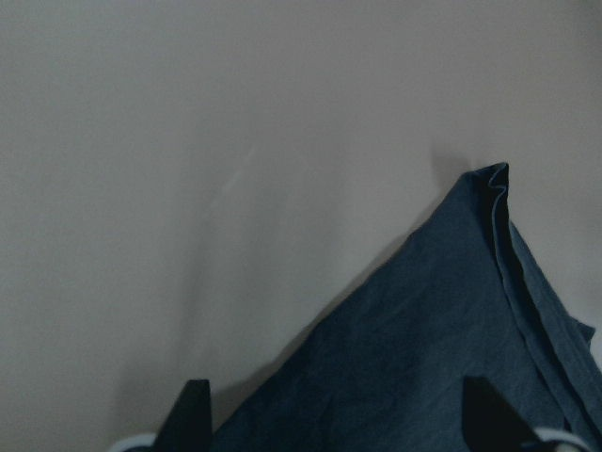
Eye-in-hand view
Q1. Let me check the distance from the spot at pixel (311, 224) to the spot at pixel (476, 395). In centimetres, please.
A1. Just about 13.1 cm.

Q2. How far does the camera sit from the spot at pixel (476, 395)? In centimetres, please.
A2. The spot at pixel (476, 395) sits about 13.7 cm away.

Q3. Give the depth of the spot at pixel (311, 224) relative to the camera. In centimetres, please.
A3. It's about 24.5 cm away.

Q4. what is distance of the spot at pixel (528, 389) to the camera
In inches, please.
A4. 12.1 in.

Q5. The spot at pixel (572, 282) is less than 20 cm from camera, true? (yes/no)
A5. no

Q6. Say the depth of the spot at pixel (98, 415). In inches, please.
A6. Roughly 6.9 in.

